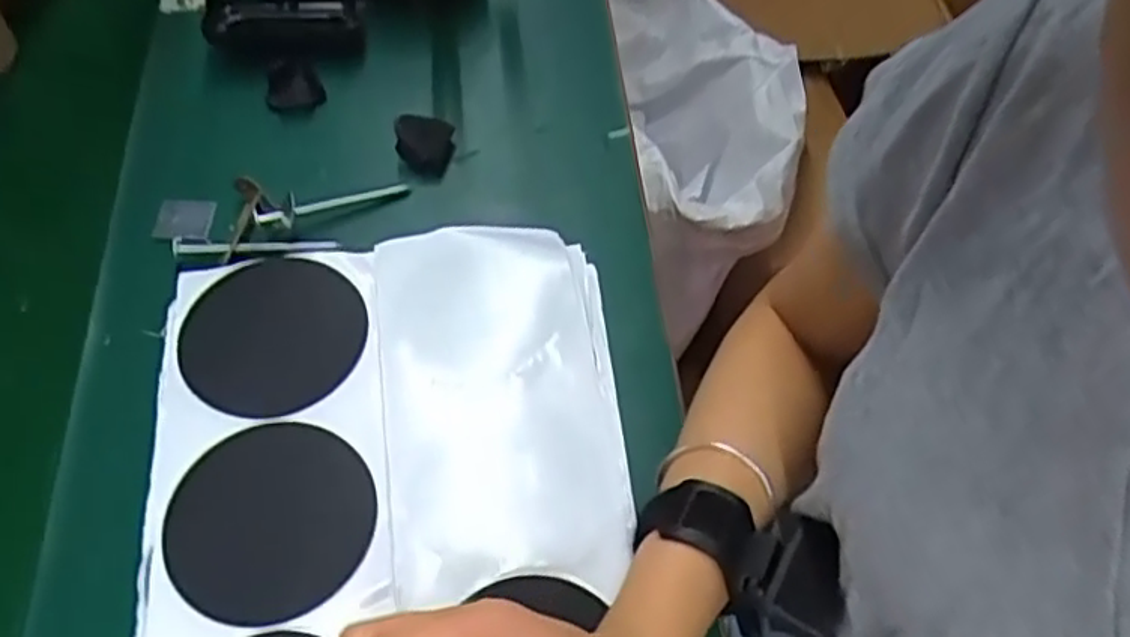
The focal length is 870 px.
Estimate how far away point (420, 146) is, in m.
0.560
